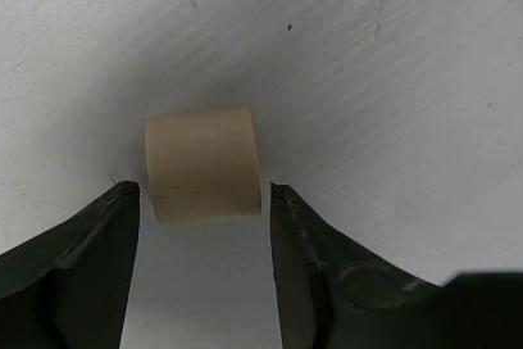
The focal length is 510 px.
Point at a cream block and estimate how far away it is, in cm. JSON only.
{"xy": [203, 166], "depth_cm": 13.1}
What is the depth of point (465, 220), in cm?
16.5
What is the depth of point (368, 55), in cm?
14.2
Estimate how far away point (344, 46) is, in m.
0.141
